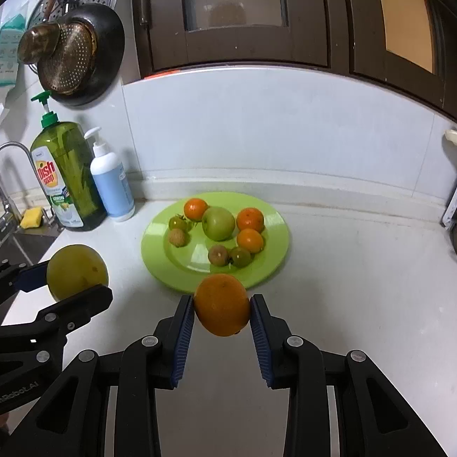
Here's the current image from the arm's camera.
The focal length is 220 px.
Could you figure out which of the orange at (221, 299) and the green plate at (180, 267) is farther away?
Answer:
The green plate.
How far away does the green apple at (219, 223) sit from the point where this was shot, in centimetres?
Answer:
Depth: 30.4 centimetres.
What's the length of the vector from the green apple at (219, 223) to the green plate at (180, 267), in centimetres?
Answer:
Roughly 8.2 centimetres in a straight line.
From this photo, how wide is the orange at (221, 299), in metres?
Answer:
Roughly 0.029 metres.
